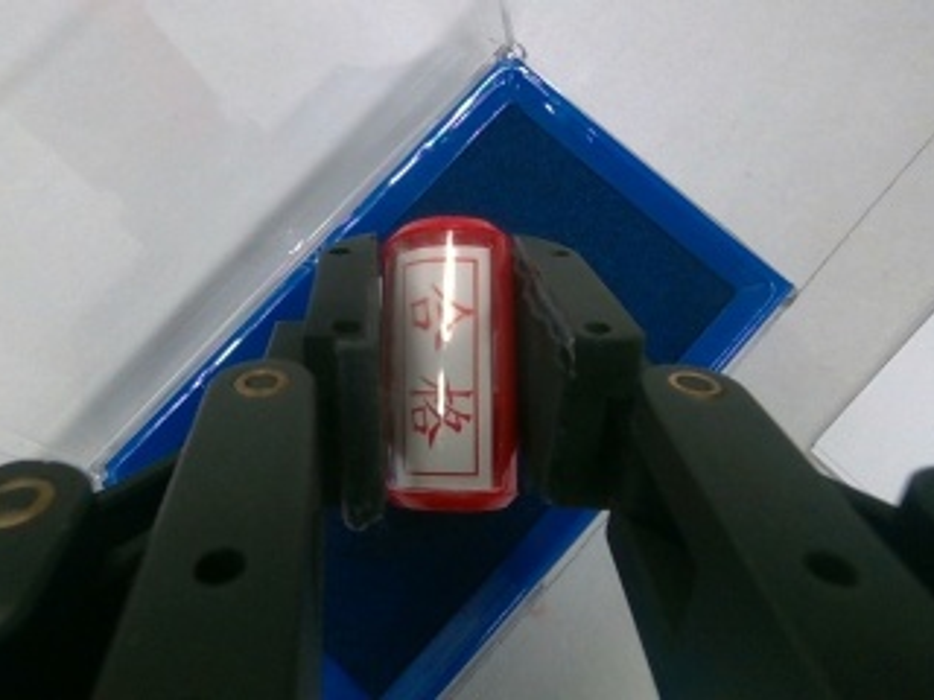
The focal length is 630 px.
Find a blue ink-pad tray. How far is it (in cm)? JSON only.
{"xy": [643, 231], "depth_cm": 14.0}
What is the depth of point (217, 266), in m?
0.155
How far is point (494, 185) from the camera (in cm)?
14.2
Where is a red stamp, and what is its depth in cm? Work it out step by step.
Pixel: (448, 383)
Edge pixels: (446, 217), (452, 508)
Size in pixels = √((452 − 446)² + (508 − 217)²) = 291 px
True size ≈ 4.8 cm
Depth = focal length × true size ÷ size in pixels = 630 × 4.8 ÷ 291 = 10.4 cm
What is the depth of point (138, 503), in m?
0.075
